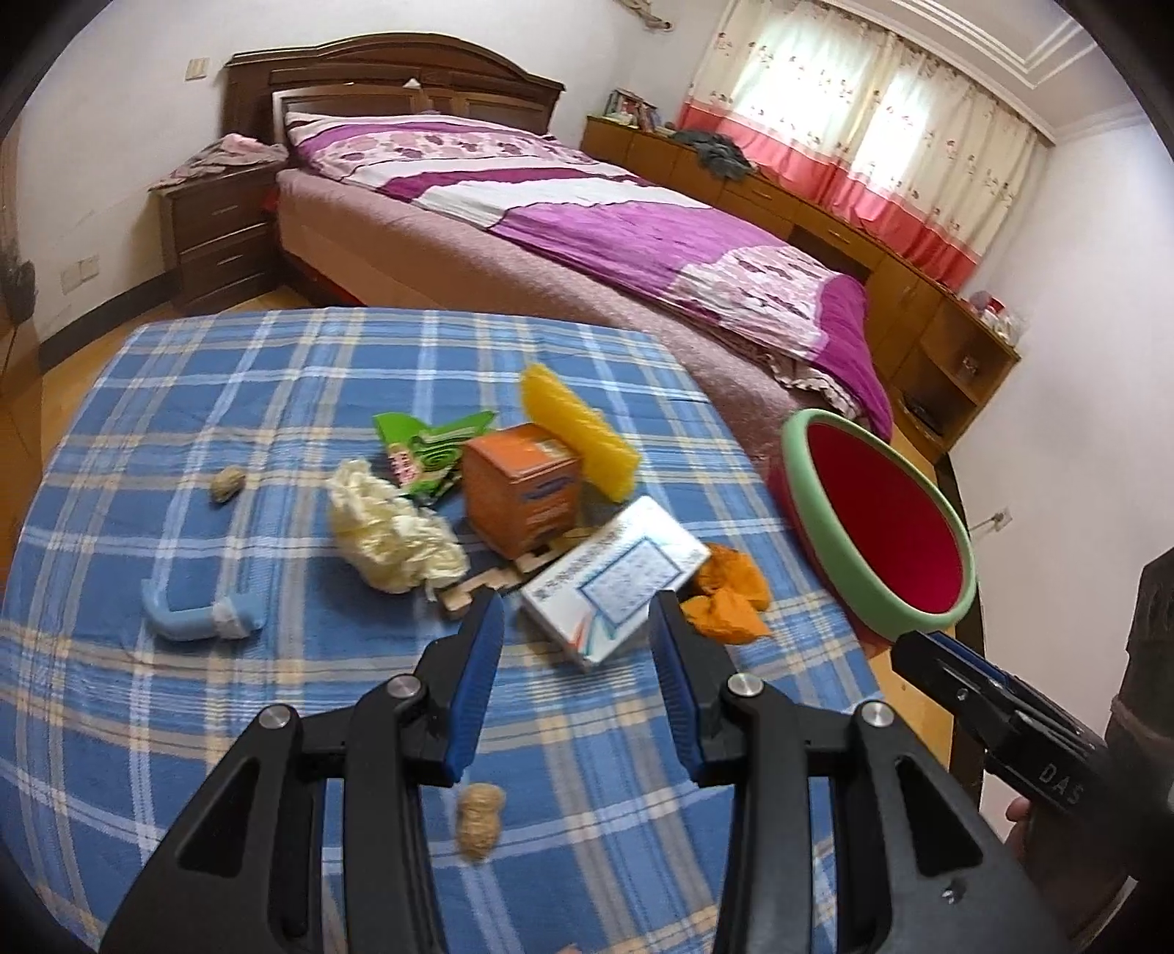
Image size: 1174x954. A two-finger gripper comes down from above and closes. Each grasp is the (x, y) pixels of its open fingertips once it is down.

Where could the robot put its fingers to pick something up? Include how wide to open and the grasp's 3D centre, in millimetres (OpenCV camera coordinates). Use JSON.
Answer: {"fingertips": [[377, 613], [409, 487]], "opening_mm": 73, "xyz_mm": [-88, 28, 197]}

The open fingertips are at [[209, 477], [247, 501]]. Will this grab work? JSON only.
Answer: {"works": true}

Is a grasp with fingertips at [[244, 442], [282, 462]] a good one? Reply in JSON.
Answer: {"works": false, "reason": "misses"}

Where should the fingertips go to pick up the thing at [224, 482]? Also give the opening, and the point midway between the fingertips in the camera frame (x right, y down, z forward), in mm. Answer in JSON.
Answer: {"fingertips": [[211, 471], [247, 506]], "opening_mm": 42, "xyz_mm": [-201, 2, 198]}

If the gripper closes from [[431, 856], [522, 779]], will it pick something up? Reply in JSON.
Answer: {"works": true}

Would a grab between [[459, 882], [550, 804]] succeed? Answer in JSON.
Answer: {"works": false, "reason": "slips"}

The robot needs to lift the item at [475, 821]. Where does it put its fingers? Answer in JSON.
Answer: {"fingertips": [[431, 814], [525, 823]]}

